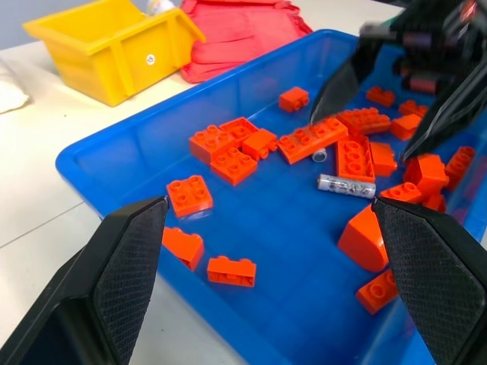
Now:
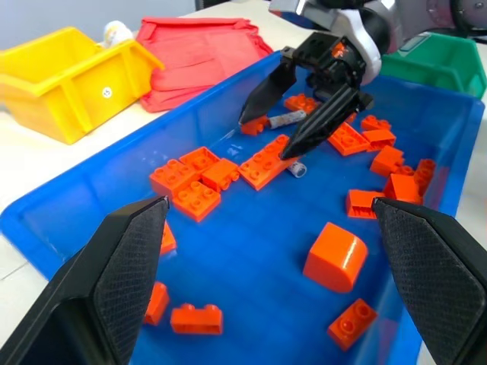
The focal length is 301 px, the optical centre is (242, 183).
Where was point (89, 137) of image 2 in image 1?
[130, 101]
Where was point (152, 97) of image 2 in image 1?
[191, 69]
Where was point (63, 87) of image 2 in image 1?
[112, 49]
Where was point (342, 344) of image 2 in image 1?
[370, 307]
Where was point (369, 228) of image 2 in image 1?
hidden
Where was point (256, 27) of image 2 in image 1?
[298, 8]
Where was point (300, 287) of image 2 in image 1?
[331, 254]
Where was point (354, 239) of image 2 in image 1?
hidden
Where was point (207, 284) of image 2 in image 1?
[241, 242]
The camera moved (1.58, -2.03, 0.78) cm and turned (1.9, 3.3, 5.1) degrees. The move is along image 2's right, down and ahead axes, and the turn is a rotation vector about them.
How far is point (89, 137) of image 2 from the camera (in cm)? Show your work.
In image 1: (130, 101)
Lens distortion: small
Without the rotation = (130, 101) rotated by (-1.9, -3.3, -5.1) degrees = (104, 121)
Disparity in y = 121 − 137 = -16 px
Pixels from centre = 121 − 183 = -62 px
Depth = (focal length × move down − pixels from centre × move ahead) ÷ disparity = (301 × (-2.03) − (-62) × 0.78) ÷ (-16) = (-611.03 − (-48.36)) ÷ (-16) = -562.67 ÷ (-16) = 35.2 cm
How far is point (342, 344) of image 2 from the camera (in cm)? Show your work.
In image 1: (370, 307)
Lens distortion: small
Without the rotation = (370, 307) rotated by (-1.9, -3.3, -5.1) degrees = (362, 305)
Disparity in y = 305 − 344 = -39 px
Pixels from centre = 305 − 183 = 122 px
Depth = (focal length × move down − pixels from centre × move ahead) ÷ disparity = (301 × (-2.03) − 122 × 0.78) ÷ (-39) = (-611.03 − 95.16) ÷ (-39) = -706.19 ÷ (-39) = 18.1 cm
